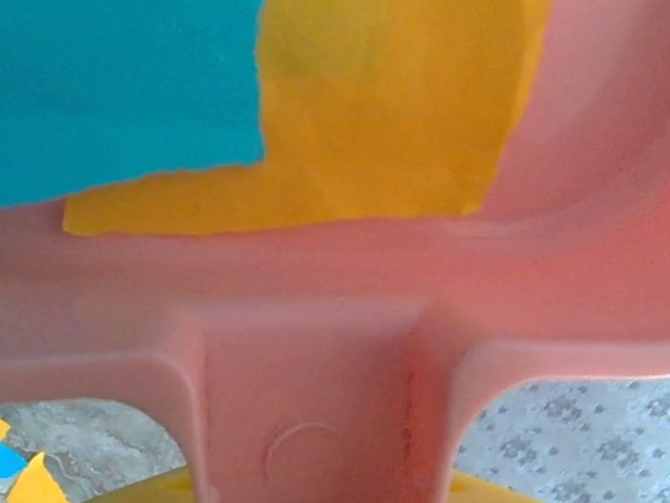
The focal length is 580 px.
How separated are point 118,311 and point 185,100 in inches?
1.22

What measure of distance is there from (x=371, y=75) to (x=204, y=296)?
0.121ft

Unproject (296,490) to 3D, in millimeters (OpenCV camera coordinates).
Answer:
(-4, 27, 63)

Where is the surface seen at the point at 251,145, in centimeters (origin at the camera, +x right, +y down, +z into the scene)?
(-1.2, -1.4, 7.9)

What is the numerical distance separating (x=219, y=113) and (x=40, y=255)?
0.030 m

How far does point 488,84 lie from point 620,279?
1.22 inches

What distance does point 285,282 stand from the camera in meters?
0.069

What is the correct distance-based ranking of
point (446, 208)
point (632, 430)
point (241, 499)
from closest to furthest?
point (241, 499)
point (446, 208)
point (632, 430)

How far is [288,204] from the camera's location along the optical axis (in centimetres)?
7.9

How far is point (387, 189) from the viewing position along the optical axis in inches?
3.23

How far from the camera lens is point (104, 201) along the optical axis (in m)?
0.076

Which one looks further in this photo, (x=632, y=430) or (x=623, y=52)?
(x=632, y=430)

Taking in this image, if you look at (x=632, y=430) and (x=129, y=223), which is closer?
(x=129, y=223)

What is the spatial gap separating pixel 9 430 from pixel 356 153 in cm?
41.1

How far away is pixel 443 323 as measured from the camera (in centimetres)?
6.2

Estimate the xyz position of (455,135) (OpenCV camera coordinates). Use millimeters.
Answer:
(17, -16, 82)

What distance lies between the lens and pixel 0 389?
0.161 ft

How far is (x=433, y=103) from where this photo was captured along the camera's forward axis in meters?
0.080

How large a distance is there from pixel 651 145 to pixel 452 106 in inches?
1.18

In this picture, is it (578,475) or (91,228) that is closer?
(91,228)

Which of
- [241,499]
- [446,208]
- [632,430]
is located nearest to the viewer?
[241,499]

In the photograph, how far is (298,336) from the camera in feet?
0.197

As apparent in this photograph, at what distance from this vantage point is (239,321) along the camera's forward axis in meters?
0.060
